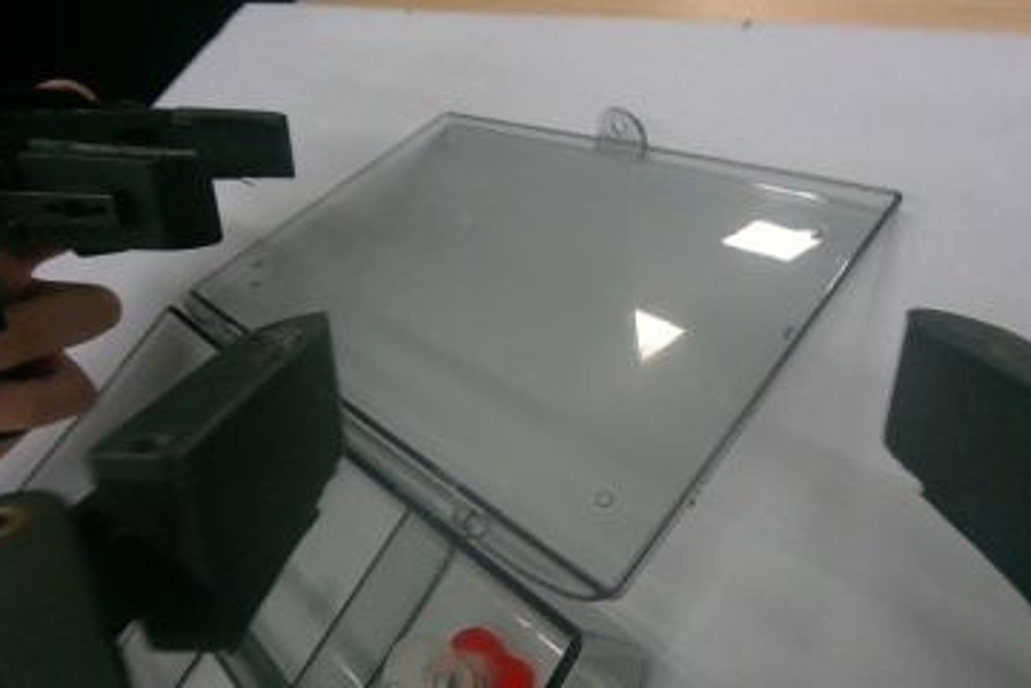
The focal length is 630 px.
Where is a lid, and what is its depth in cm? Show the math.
Location: (571, 285)
Edges: (385, 476), (634, 119)
Size in pixels = sqrt((634 - 385)^2 + (476 - 119)^2) = 435 px
Physical size: about 14.5 cm
Distance from the camera = focal length * physical size / size in pixels = 630 * 14.5 / 435 = 21.0 cm
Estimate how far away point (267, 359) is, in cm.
7.9
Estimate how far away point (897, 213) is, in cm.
16.0
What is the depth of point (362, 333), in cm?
22.5
